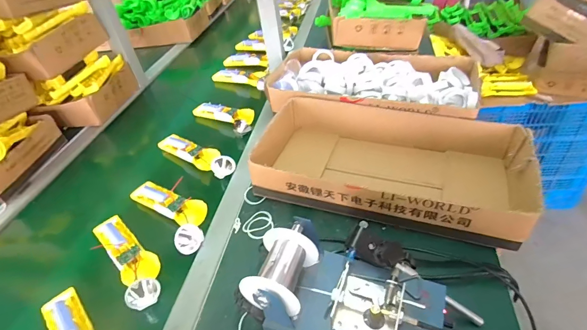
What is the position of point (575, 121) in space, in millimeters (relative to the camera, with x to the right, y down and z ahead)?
(962, -148, 1140)

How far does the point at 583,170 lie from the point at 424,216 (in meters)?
1.26

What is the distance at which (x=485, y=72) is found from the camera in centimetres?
117.2

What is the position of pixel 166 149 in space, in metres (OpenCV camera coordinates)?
(-0.280, -0.033, 0.737)

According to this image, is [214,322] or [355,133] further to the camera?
[355,133]

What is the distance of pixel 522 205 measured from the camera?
0.46m

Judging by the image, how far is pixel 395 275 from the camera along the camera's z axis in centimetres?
37.4

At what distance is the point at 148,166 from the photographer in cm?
98.6

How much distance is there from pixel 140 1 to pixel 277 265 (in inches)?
48.83

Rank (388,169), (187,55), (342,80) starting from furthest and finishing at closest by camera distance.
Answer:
(187,55) > (342,80) > (388,169)

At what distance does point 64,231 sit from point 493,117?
1.36 m

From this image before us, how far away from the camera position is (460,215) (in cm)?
45.7

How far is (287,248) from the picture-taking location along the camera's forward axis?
0.37m

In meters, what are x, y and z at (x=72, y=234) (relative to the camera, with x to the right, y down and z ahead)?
(-0.538, 0.169, 0.812)

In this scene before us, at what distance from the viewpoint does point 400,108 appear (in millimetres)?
634

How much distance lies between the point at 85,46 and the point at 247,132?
1.570 ft

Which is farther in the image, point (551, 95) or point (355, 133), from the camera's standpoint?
point (551, 95)

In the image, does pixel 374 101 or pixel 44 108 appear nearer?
pixel 374 101

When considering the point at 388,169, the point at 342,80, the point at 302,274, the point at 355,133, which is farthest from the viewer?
the point at 342,80

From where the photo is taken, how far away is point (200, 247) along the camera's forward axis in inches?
20.78

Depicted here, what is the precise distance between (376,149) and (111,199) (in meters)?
0.71

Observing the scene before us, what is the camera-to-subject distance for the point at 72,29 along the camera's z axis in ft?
2.60

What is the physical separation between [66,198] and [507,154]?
3.225 ft
